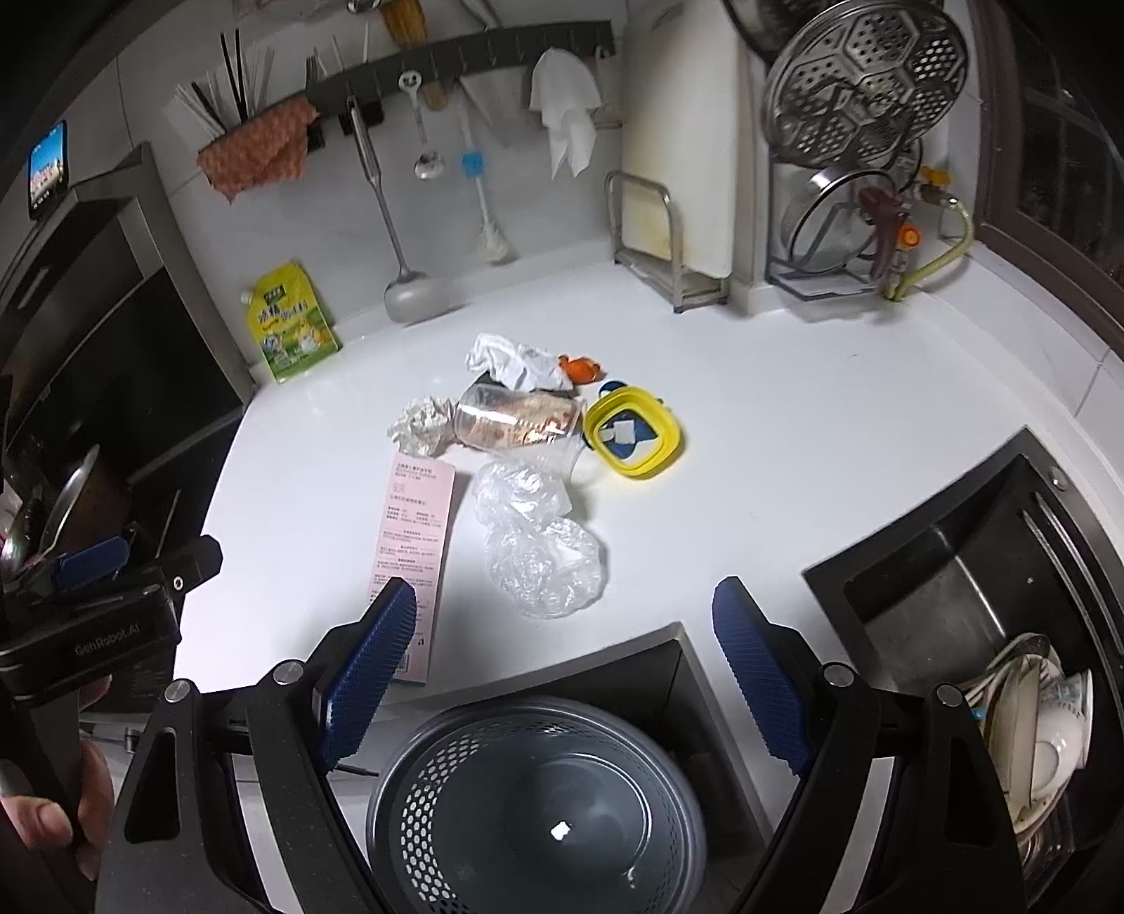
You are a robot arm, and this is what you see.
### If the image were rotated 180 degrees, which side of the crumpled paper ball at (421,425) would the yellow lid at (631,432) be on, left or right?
Left

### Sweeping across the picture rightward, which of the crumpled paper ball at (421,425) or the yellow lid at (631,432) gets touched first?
The crumpled paper ball

